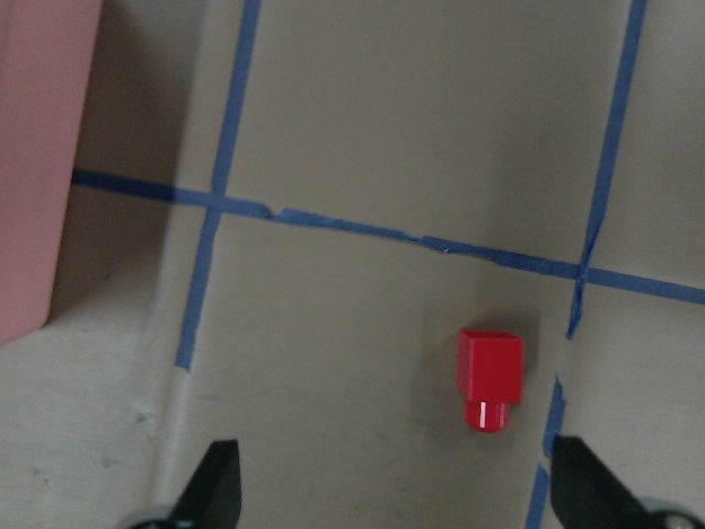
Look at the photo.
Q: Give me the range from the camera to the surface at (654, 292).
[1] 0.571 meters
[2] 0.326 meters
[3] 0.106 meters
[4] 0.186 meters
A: [2]
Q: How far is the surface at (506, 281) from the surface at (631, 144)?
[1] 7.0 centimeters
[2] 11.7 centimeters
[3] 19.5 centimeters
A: [2]
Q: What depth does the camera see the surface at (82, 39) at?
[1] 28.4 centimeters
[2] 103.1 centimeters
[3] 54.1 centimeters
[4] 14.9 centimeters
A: [1]
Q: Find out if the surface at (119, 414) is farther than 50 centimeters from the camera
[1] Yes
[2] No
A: [2]
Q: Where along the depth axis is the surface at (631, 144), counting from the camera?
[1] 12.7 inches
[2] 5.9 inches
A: [1]
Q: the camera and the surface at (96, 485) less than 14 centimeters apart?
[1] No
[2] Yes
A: [1]
